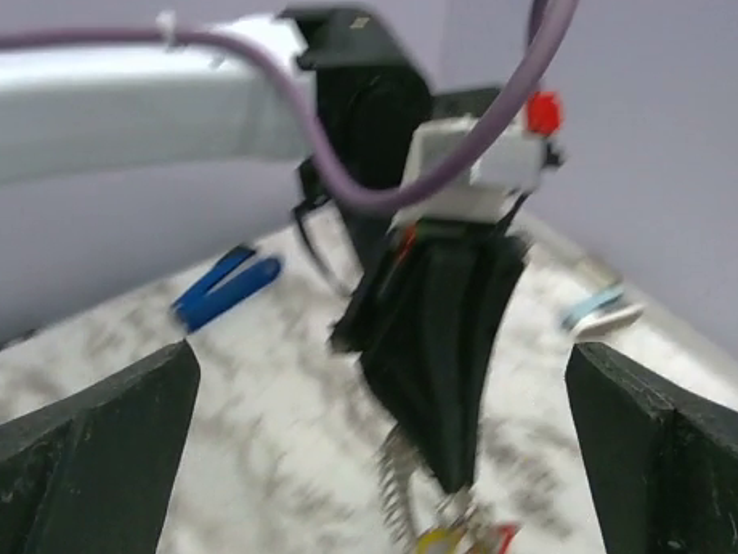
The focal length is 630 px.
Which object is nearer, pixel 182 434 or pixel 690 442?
pixel 690 442

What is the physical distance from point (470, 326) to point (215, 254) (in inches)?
26.20

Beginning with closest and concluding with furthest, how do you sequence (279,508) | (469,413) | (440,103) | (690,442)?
(690,442), (469,413), (440,103), (279,508)

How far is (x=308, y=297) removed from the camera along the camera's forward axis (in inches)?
32.16

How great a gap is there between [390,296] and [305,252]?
0.577 m

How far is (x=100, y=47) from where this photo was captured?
0.945 ft

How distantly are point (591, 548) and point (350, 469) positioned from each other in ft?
0.804

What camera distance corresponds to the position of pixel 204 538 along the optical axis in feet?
1.927

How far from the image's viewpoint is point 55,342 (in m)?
0.738

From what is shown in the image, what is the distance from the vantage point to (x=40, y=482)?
0.087 m

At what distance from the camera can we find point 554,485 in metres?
0.648

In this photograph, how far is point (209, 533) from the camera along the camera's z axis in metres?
0.591

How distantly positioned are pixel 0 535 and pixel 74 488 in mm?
17

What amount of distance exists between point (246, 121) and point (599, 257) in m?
0.713

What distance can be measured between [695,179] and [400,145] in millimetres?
559

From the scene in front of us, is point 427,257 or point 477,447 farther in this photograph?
point 477,447

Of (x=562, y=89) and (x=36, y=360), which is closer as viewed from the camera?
(x=36, y=360)

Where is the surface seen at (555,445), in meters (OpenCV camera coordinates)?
(0.206, 0.185, 0.683)

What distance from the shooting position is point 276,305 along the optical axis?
80.4 centimetres

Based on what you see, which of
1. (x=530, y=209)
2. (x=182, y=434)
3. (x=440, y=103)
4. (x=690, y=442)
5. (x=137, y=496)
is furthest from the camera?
(x=530, y=209)

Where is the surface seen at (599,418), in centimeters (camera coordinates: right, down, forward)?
(4.6, 2.8, 12.3)

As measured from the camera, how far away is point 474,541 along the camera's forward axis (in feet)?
0.992

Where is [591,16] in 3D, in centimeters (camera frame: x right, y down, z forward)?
(27.3, -32.0, 75.5)
